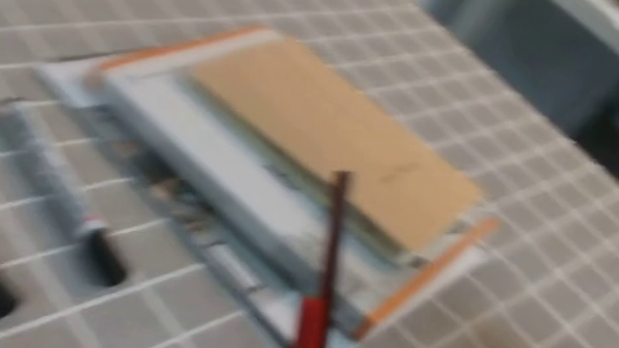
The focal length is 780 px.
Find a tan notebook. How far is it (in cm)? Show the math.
Location: (276, 85)
Edge pixels: (235, 51), (449, 224)
Size in the image = √((449 − 235)² + (224 − 51)²) = 275 px
Physical size ≈ 20.0 cm
Distance = focal length × physical size / size in the image = 780 × 20.0 / 275 = 56.7 cm
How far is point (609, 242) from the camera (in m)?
0.672
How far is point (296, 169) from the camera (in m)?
0.512
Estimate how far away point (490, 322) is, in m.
0.530
